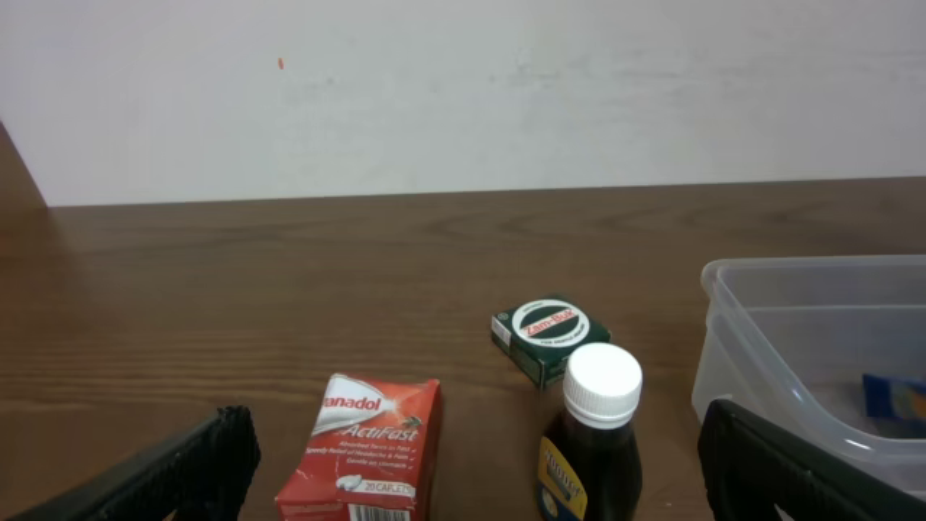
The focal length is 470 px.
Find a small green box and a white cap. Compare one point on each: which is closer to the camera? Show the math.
Small green box: at (541, 330), depth ≈ 34.1 cm
White cap: at (602, 382), depth ≈ 18.1 cm
Comparison: 18.1 < 34.1
Answer: white cap
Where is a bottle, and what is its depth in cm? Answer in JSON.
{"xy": [589, 475], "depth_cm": 19.8}
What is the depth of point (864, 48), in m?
0.53
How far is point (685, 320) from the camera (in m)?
0.39
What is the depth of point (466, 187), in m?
0.62
